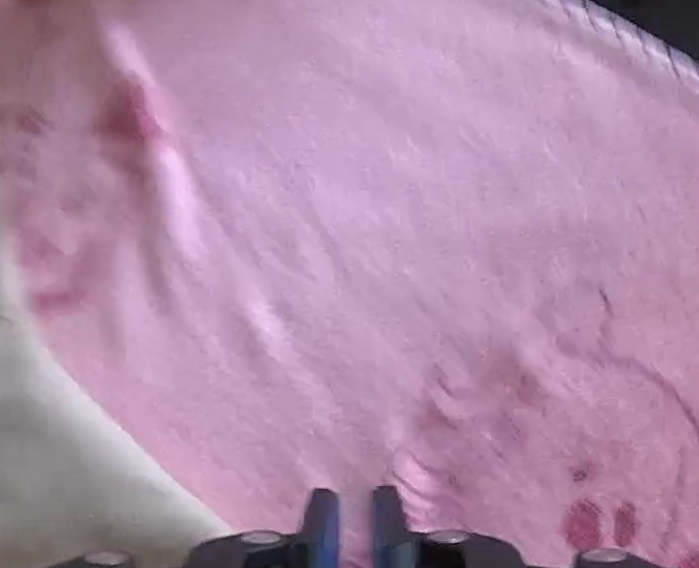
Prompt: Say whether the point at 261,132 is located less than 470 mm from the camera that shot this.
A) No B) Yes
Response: B)

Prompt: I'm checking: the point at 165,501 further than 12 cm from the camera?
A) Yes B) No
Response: A)

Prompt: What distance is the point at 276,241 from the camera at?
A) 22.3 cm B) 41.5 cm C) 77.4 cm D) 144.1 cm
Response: A)

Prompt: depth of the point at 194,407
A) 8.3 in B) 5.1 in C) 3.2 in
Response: A)

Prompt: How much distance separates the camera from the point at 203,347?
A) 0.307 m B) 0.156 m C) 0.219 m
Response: C)

